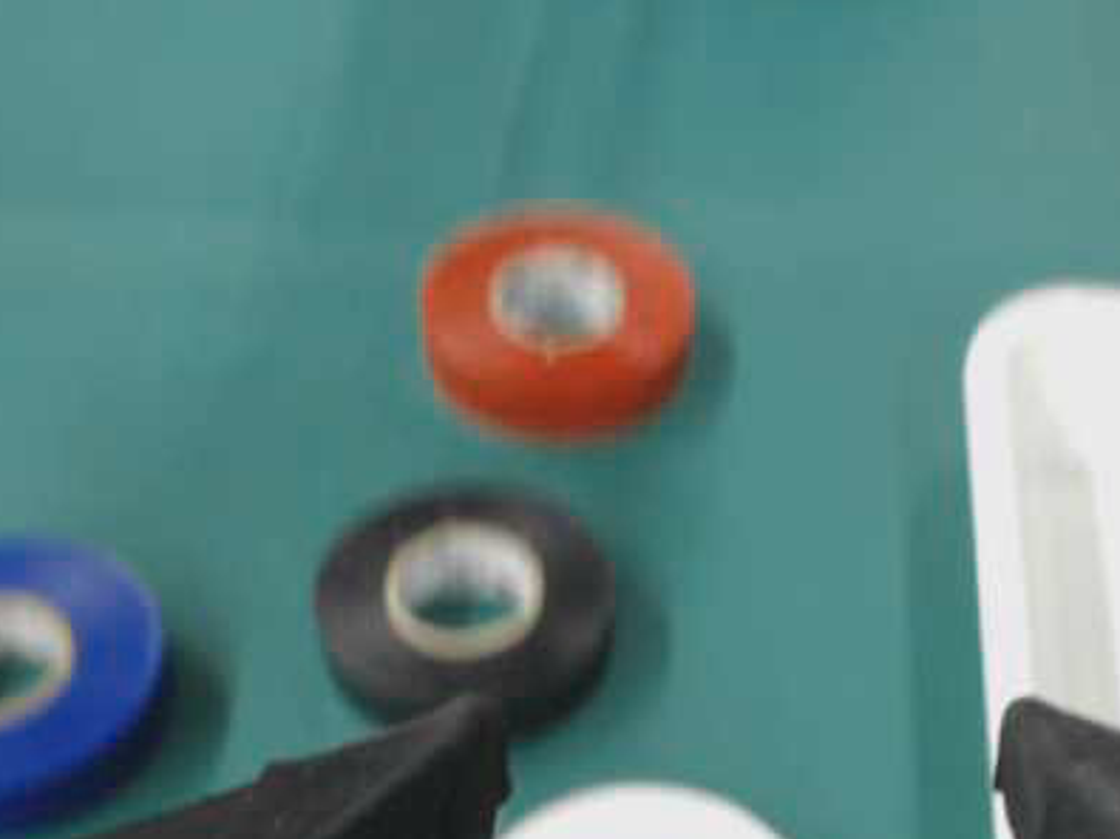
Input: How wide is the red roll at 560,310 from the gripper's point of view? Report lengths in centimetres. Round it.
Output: Approx. 7 centimetres
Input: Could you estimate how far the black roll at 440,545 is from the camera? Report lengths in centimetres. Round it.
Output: Approx. 44 centimetres
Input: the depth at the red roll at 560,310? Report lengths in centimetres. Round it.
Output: Approx. 51 centimetres
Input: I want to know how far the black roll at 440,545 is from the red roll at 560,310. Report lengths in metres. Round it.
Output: Approx. 0.10 metres
